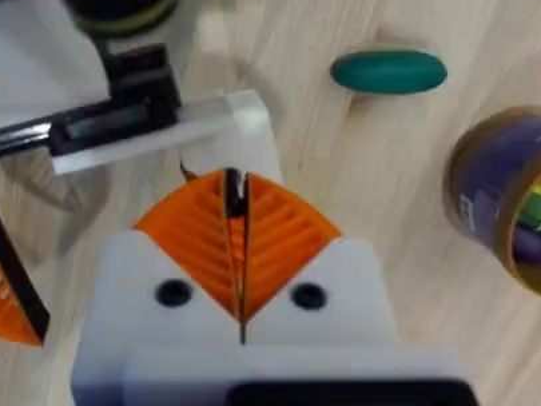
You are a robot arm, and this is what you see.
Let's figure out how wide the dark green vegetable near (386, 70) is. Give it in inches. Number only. 1.3
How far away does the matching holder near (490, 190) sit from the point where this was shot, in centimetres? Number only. 37.8
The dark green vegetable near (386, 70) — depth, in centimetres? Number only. 36.9
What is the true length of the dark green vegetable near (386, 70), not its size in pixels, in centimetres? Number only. 8.9
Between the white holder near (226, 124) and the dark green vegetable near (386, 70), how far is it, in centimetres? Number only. 22.1
